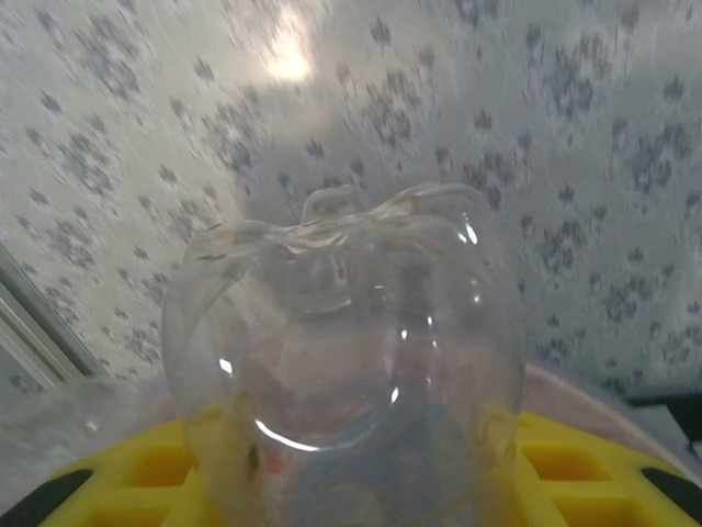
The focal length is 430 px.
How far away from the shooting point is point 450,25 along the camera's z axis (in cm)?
25.3

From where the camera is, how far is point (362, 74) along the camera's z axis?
272 millimetres

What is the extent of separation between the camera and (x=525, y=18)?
0.812 ft

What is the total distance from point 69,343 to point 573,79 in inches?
19.72

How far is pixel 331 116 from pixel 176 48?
0.106 m

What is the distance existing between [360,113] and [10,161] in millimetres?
271

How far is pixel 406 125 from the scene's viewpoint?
0.952ft

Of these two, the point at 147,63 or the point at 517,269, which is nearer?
the point at 147,63

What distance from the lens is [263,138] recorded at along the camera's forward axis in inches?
11.89

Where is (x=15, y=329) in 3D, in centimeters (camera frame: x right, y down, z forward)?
(-31.9, 6.2, 39.8)

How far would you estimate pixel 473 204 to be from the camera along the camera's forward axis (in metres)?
0.323

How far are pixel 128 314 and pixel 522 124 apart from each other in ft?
1.267

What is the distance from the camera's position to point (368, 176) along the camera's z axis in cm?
31.4

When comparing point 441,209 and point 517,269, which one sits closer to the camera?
point 441,209

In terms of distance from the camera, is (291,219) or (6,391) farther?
(6,391)

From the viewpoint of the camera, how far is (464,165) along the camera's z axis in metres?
0.305

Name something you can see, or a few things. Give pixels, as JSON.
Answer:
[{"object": "clear bottle", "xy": [340, 351]}]

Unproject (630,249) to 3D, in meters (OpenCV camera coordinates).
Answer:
(0.216, -0.011, 0.337)
